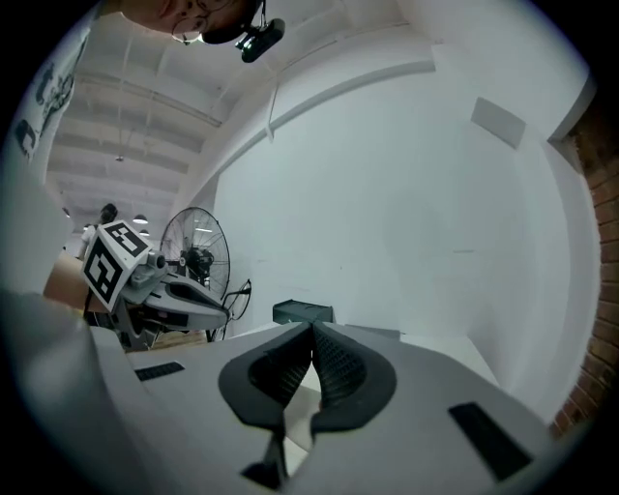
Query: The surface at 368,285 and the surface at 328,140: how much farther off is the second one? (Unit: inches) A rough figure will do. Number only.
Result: 7
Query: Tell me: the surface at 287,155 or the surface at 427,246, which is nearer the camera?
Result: surface at 427,246
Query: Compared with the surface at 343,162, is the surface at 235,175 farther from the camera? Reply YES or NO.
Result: YES
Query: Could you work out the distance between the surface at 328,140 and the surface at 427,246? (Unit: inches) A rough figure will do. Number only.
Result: 30
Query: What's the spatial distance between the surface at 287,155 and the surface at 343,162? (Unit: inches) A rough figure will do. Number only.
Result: 19
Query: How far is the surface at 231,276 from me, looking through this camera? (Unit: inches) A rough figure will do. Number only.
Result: 48
